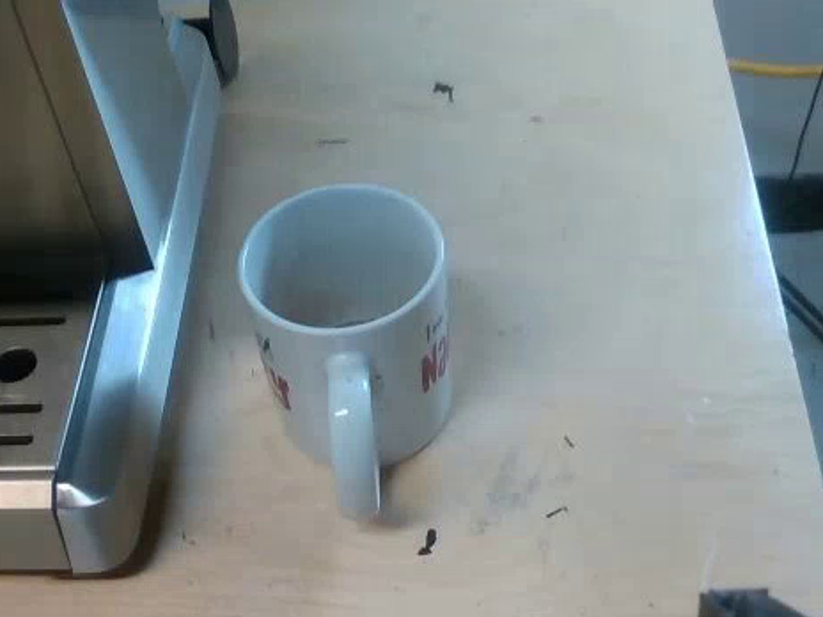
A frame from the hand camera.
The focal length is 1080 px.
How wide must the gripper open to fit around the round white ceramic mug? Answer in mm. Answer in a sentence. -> That'd be about 77 millimetres.
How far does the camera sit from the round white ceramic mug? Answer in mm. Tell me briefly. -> Maybe 467 millimetres.
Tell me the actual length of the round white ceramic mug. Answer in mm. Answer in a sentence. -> I'd say 119 millimetres.
